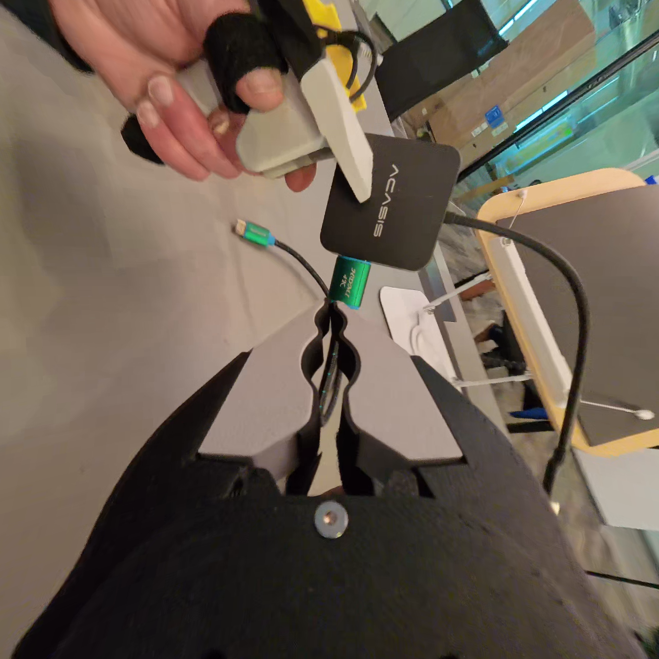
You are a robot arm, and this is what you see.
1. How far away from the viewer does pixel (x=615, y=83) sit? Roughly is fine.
12 feet.
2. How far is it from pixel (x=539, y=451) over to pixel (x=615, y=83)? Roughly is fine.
17 feet.
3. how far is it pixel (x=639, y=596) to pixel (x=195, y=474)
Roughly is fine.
20 feet.
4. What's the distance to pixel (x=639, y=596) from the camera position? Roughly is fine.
11 feet.
